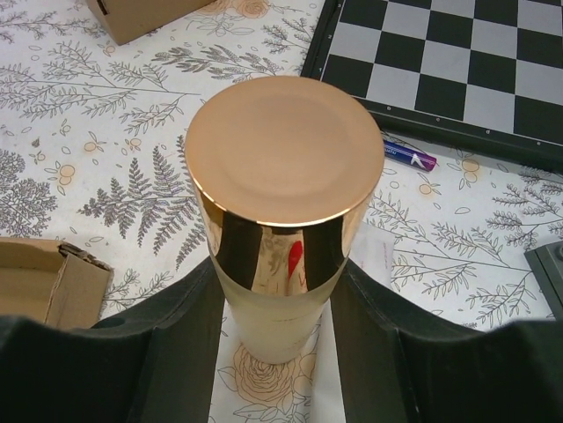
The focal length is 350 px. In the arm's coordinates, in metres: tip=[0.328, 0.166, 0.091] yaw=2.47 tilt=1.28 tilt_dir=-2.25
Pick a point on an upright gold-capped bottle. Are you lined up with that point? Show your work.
Upright gold-capped bottle: at (281, 176)
Going straight down, the gripper lands at: (278, 259)
Gap right in the picture ≈ 0.001 m
Gap up in the picture ≈ -0.011 m (measured in the arm's xy plane; from this camera angle, the point appears above the landing spot)
Picture right, in the arm's axes = (cos(yaw), sin(yaw)) = (cos(2.47), sin(2.47)) = (-0.783, 0.622)
Picture up, in the arm's axes = (-sin(yaw), cos(yaw)) = (-0.622, -0.783)
Move = gap right × picture right + gap up × picture up = 0.001 × (-0.783, 0.622) + (-0.011) × (-0.622, -0.783) = (0.006, 0.009) m
New position = tip + move = (0.328, 0.166) + (0.006, 0.009) = (0.334, 0.175) m
Length of the move = √(0.006² + 0.009²) = 0.011 m
Lined up (within 0.02 m)? 0.011 < 0.02, so yes
